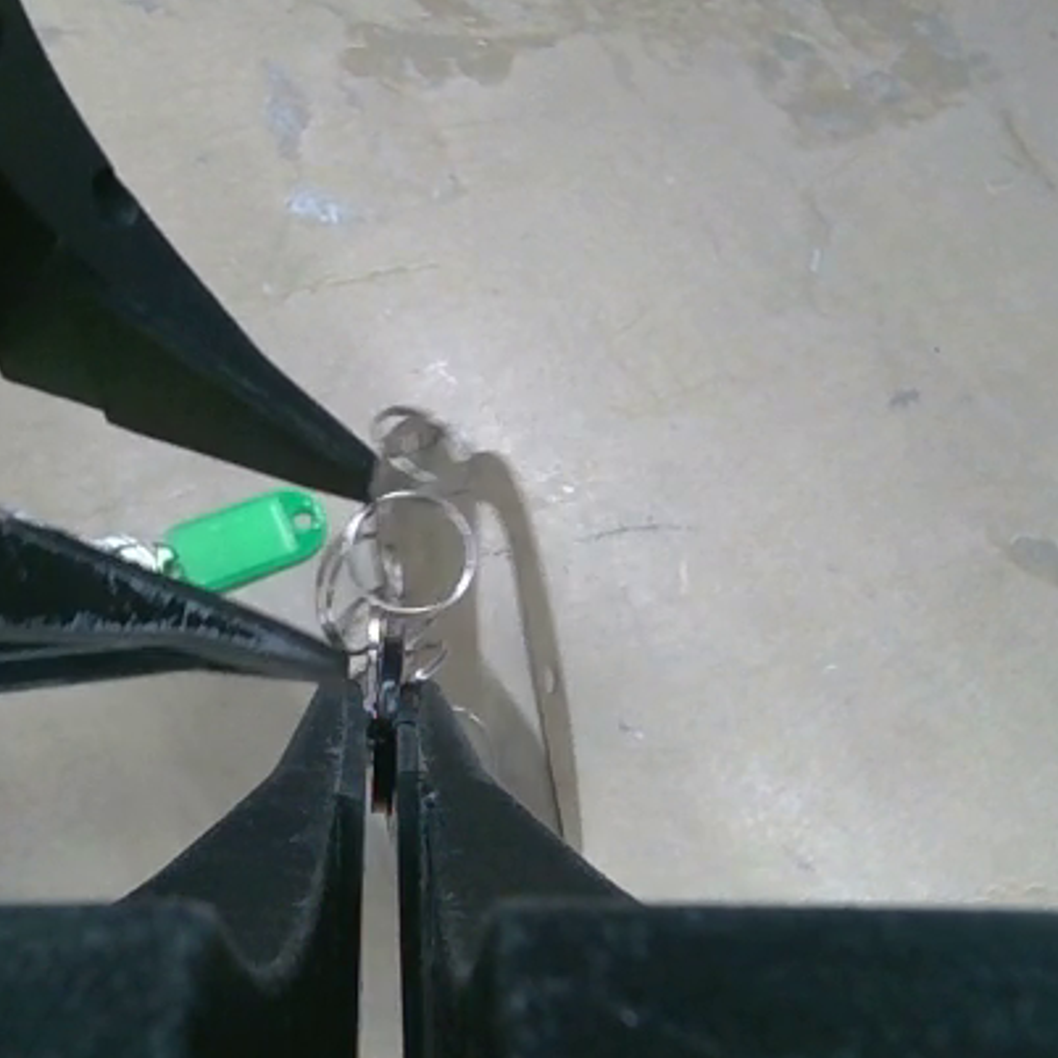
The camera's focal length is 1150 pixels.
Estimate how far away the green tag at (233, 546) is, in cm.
32.5
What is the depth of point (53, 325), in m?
0.180
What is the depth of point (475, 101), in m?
0.380
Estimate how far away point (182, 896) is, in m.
0.078
